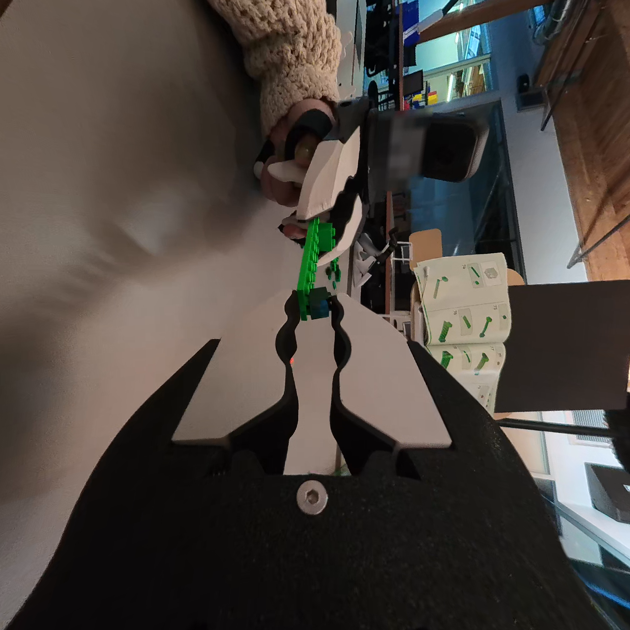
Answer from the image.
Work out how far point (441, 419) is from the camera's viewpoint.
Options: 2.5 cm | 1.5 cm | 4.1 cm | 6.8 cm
6.8 cm
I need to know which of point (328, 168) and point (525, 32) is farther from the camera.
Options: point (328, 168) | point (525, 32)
point (525, 32)
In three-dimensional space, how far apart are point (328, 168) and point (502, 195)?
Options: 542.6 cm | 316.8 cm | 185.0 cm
542.6 cm
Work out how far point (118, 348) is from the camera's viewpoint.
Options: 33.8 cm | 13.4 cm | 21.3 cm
13.4 cm
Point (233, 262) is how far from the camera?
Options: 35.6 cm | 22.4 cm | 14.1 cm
22.4 cm
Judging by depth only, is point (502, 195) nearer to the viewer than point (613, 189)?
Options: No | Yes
No
